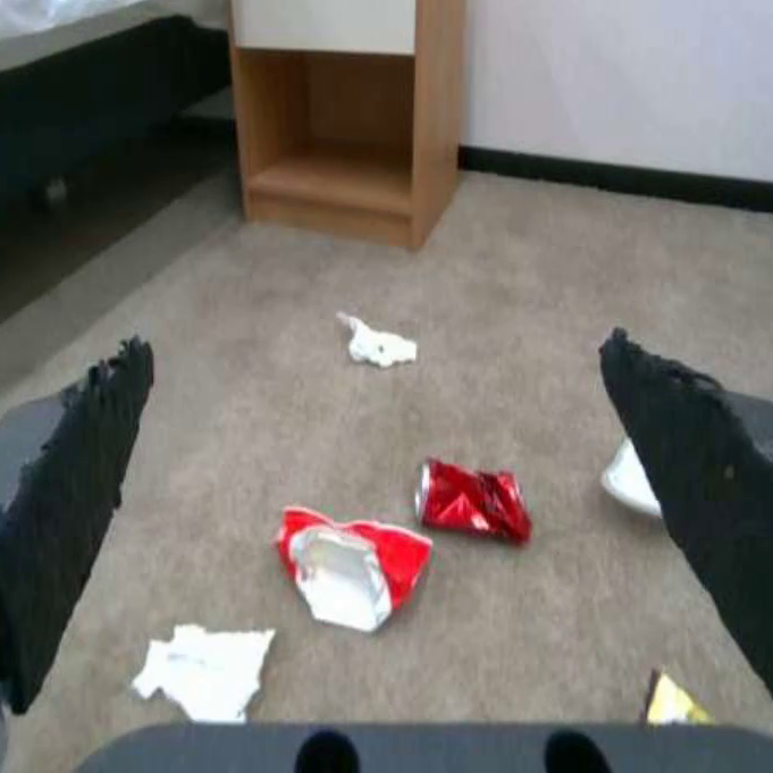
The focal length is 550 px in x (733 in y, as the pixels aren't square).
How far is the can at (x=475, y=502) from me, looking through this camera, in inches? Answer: It's 22.9 in away.
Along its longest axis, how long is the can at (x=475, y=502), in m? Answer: I'd say 0.113 m.
